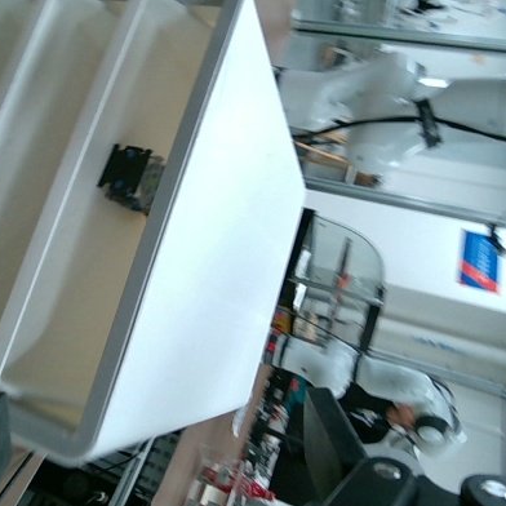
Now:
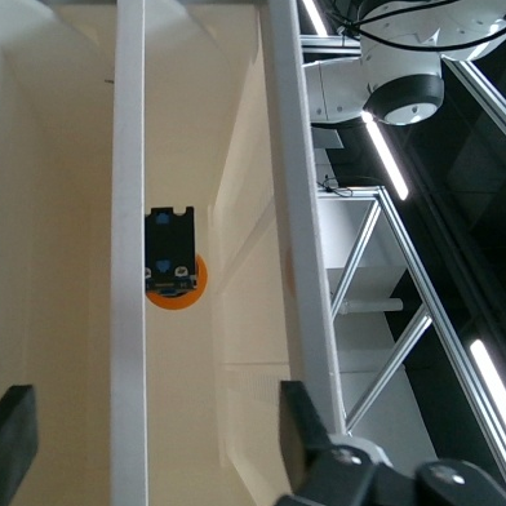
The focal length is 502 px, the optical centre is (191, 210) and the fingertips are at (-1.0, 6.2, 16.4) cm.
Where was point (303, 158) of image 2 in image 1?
[196, 120]
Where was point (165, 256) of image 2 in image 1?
[122, 178]
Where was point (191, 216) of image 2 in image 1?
[147, 156]
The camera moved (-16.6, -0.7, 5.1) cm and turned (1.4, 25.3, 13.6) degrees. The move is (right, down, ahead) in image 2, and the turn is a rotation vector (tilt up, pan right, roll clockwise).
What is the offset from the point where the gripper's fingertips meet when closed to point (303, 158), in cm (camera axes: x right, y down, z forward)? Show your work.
Same point in image 1: (196, 120)
Lens distortion: small
With the camera's turn undone = (196, 120) rotated by (-1.4, -25.3, -13.6) degrees = (-61, 153)
Parallax in x = -61 - 303 = -364 px
Pixels from centre = -61 - 191 = -252 px
Depth = (focal length · move right - pixels from centre · move ahead) / parallax = (502 · (-16.6) - (-252) · 5.1) / (-364) = (-8333.2 - (-1285.2)) / (-364) = -7048 / (-364) = 19.4 cm
Right of the camera = (x - centre x) · depth / focal length = (303 - 191) · 19.4 / 502 = 4.3 cm
Down from the camera = (y - centre y) · depth / focal length = (158 - 210) · 19.4 / 502 = -2.0 cm
Offset = (right, down, depth) - fingertips = (4.3, -2.0, 19.4) - (-1.0, 6.2, 16.4) = (5.3, -8.2, 3.0) cm
Between the fingers? no
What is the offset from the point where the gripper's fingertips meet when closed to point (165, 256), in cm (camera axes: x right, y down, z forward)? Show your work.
Same point in image 1: (122, 178)
Lens distortion: small
With the camera's turn undone = (122, 178) rotated by (-1.4, -25.3, -13.6) degrees = (-140, 236)
Parallax in x = -140 - 165 = -305 px
Pixels from centre = -140 - 191 = -331 px
Depth = (focal length · move right - pixels from centre · move ahead) / parallax = (502 · (-16.6) - (-331) · 5.1) / (-305) = (-8333.2 - (-1688.1)) / (-305) = -6645.1 / (-305) = 21.8 cm
Right of the camera = (x - centre x) · depth / focal length = (165 - 191) · 21.8 / 502 = -1.1 cm
Down from the camera = (y - centre y) · depth / focal length = (256 - 210) · 21.8 / 502 = 2.0 cm
Offset = (right, down, depth) - fingertips = (-1.1, 2.0, 21.8) - (-1.0, 6.2, 16.4) = (-0.1, -4.2, 5.4) cm
Between the fingers? no
